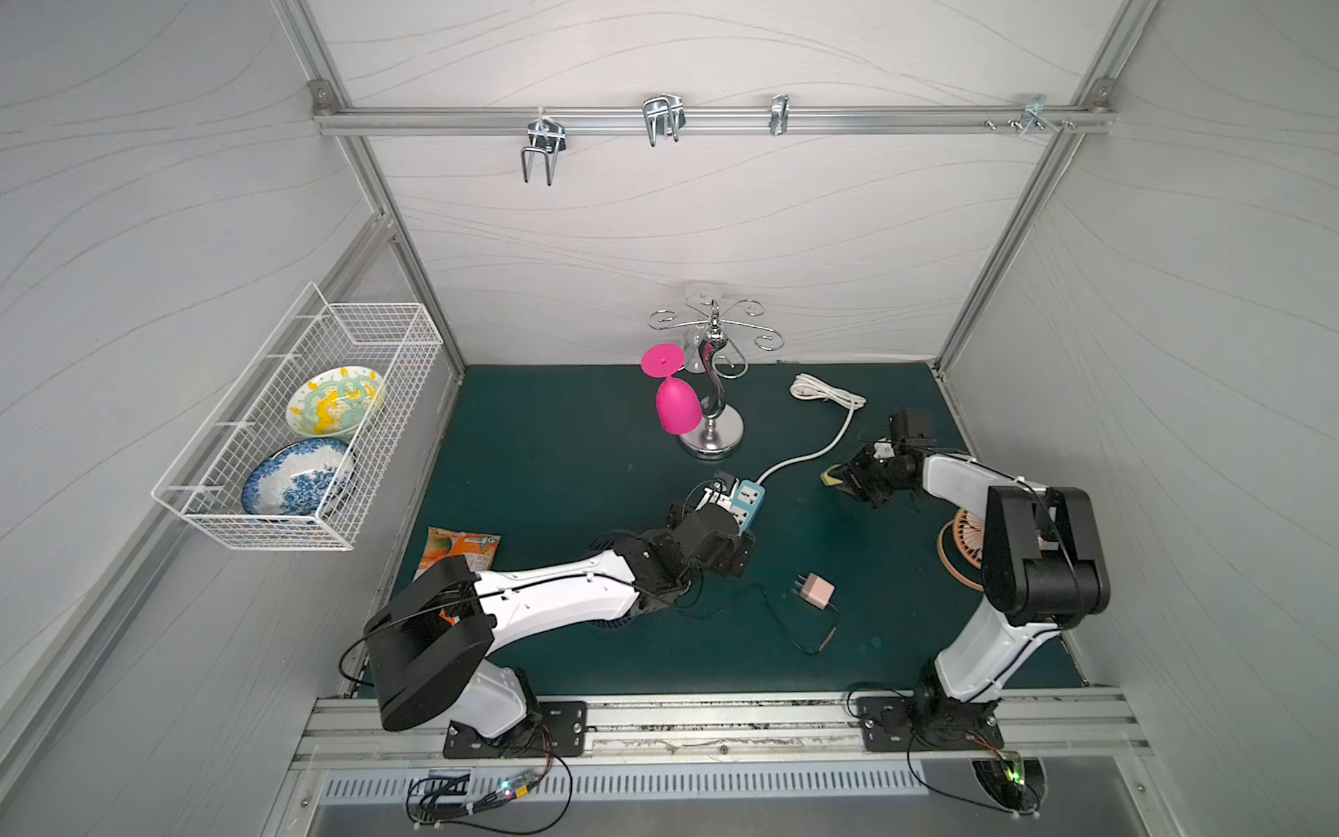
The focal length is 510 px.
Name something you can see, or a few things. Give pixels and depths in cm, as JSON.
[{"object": "pink USB plug adapter", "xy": [814, 587], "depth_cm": 86.6}, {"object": "white power strip cable", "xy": [803, 386], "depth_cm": 115.9}, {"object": "blue white patterned plate", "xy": [293, 479], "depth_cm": 63.5}, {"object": "left black base cables", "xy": [422, 811], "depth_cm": 68.7}, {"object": "yellow green patterned plate", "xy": [334, 402], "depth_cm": 71.7}, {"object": "black blue fan USB cable", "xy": [763, 588], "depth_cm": 88.5}]
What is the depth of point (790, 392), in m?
1.18
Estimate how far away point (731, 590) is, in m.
0.89
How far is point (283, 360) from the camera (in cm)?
68.7
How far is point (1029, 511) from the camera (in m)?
0.52
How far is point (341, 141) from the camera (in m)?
0.84
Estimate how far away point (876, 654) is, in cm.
82.0
